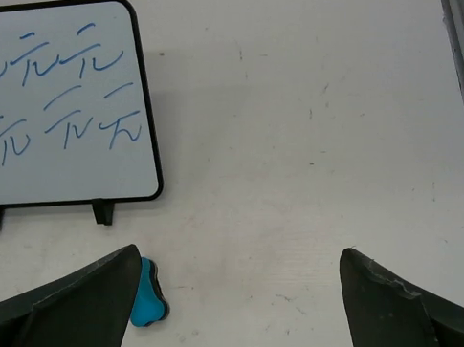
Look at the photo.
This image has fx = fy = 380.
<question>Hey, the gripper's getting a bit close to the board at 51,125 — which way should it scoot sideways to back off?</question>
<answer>right</answer>
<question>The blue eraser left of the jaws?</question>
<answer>yes</answer>
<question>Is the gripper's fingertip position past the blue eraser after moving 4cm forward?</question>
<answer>no</answer>
